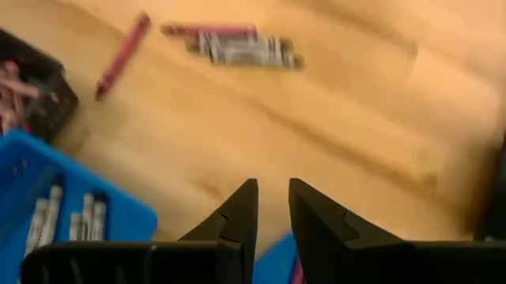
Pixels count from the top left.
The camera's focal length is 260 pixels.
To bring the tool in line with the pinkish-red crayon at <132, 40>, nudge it left.
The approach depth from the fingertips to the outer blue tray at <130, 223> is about three inches.
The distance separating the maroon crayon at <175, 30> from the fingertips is eight inches.
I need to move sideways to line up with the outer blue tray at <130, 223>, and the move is four inches to the left.
